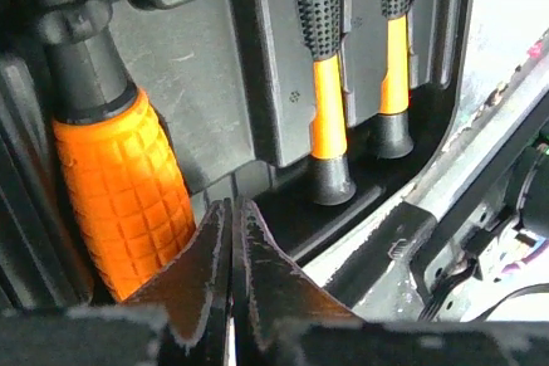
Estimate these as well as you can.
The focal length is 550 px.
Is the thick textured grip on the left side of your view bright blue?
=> No, it's orange.
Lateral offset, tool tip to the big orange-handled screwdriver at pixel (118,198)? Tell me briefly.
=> 2.3 cm to the left to line up with the big orange-handled screwdriver at pixel (118,198).
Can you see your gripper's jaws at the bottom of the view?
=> Yes, they're in view.
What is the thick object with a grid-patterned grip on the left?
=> A tool handle, likely a screwdriver's.
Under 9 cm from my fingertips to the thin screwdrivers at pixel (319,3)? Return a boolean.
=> true
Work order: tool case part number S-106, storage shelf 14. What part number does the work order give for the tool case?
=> S-106
